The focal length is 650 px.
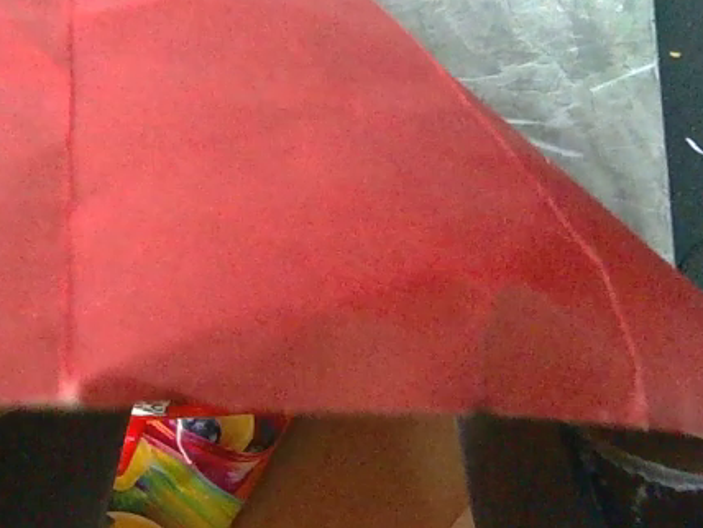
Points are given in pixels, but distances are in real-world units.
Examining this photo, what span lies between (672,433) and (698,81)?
136 mm

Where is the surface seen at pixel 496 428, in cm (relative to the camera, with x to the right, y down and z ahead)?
(2.5, 2.8, 11.2)

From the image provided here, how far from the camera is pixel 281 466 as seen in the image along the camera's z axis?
0.817 ft

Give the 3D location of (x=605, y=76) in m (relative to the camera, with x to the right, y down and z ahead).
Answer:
(0.076, -0.056, 0.195)

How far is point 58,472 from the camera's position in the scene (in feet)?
0.335

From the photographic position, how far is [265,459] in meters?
0.246

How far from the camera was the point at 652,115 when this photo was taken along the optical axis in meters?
0.191

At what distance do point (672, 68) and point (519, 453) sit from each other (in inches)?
5.47

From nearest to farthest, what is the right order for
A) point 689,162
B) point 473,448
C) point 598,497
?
point 598,497
point 473,448
point 689,162

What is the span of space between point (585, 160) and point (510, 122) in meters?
0.026

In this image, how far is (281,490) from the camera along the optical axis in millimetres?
243

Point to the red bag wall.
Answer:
(204, 152)

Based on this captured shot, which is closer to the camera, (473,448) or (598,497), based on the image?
(598,497)

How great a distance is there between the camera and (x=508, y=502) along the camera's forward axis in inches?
4.12

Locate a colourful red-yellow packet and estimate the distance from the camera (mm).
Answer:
(181, 489), 234 mm

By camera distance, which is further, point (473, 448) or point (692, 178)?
point (692, 178)

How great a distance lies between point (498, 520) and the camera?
110 millimetres

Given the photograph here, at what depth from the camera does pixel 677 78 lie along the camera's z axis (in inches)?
7.34

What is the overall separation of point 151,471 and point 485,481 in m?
0.156
